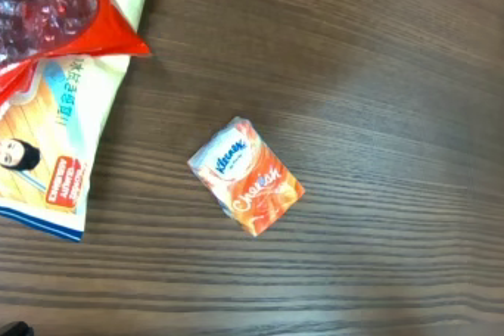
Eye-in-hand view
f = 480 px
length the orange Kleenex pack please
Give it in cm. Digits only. 7.4
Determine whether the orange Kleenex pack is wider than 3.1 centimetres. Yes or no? Yes
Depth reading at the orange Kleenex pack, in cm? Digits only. 32.9
